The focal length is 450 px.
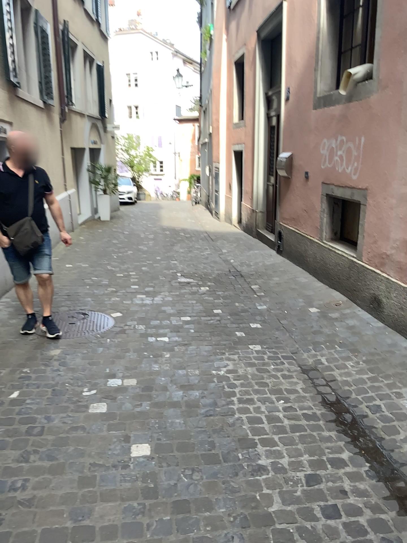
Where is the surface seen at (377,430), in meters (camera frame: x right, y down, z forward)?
(0.93, 0.87, 2.39)

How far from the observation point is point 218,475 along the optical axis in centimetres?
206

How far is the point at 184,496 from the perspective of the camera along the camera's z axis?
1924 millimetres

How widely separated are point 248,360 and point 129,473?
4.52ft

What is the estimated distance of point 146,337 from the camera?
11.8 ft

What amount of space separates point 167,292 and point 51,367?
1.87 meters

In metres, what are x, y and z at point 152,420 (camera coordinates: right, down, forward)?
(-0.27, 0.84, 2.47)

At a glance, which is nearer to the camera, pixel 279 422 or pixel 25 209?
pixel 279 422

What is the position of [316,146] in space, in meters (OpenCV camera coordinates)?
(1.26, -1.32, 5.00)

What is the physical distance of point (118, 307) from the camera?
14.0 ft

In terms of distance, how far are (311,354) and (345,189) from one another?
6.23ft

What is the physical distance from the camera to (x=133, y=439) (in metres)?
2.30

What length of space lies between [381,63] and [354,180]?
3.27ft

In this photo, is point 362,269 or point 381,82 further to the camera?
point 362,269

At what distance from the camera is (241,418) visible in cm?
252

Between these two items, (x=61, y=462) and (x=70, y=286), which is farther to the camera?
(x=70, y=286)

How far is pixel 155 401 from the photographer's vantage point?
266cm

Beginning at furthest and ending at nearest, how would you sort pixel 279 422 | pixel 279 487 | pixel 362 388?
1. pixel 362 388
2. pixel 279 422
3. pixel 279 487

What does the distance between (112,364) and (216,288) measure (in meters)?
2.01

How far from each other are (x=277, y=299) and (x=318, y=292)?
1.48 feet

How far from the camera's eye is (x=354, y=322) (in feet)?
12.5

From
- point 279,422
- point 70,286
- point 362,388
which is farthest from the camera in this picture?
point 70,286

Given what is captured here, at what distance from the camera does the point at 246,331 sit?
3.78m
